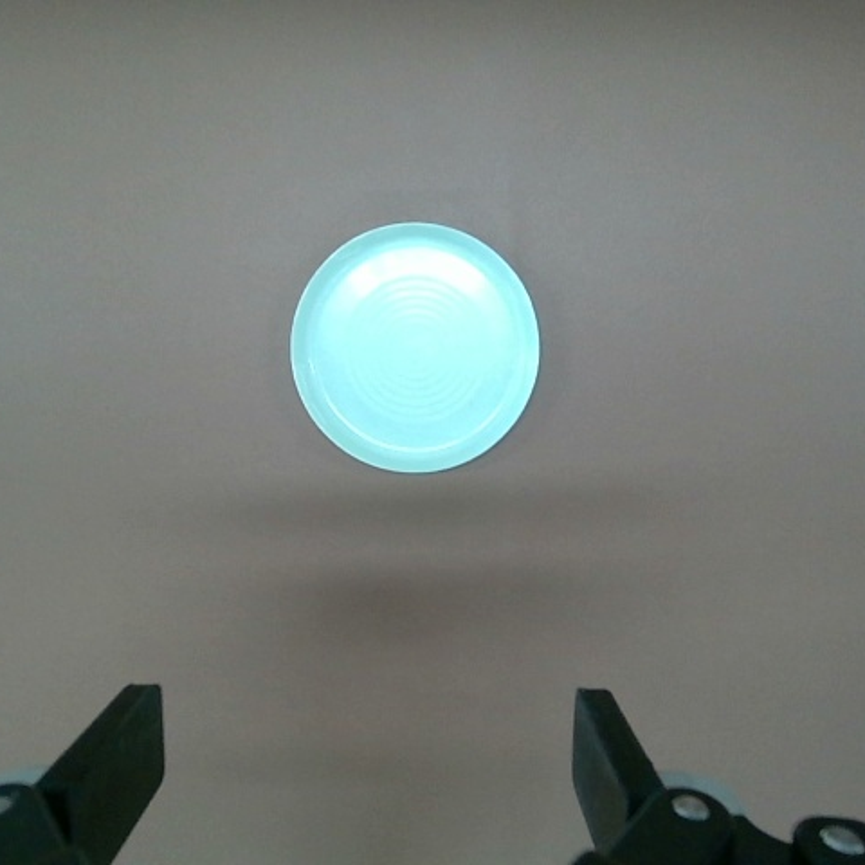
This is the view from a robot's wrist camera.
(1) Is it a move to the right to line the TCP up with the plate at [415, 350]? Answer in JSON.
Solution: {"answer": true}
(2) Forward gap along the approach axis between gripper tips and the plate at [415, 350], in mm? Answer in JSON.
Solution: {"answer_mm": 378}
